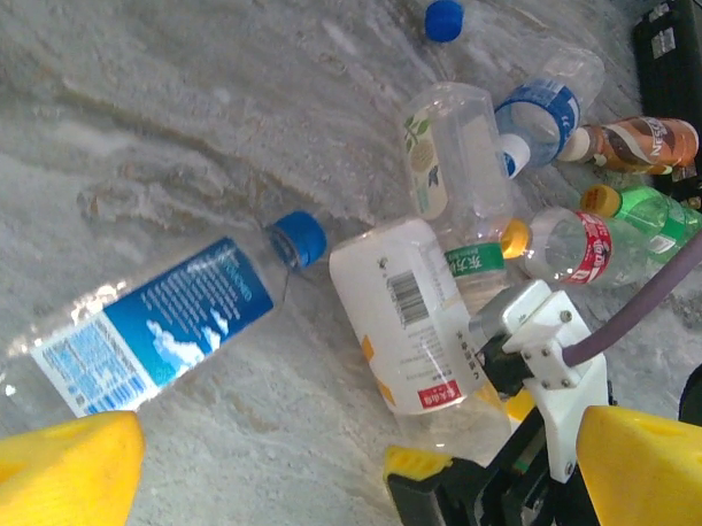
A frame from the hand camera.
How far off is the white-labelled bottle at (409, 322) from whoever took this picture? Measure in centimetres. Number only.
=> 25
Which of these two is further from the camera: the blue-labelled bottle at (163, 326), the point at (460, 128)?
=> point at (460, 128)
depth from camera for the point at (37, 323)
Measure in centimetres. Number only.
=> 21
Which is closer: the point at (550, 426), the point at (526, 138)?
=> point at (550, 426)
